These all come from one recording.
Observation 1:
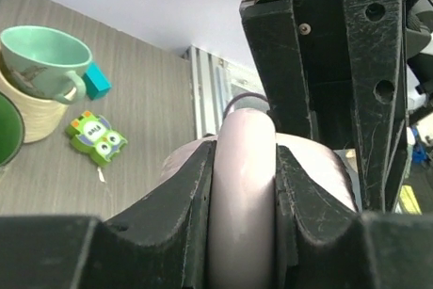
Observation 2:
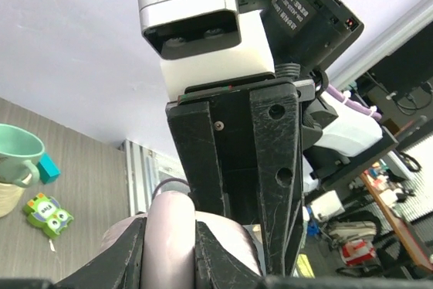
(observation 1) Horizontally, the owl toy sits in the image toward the left.
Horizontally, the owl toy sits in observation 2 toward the left.
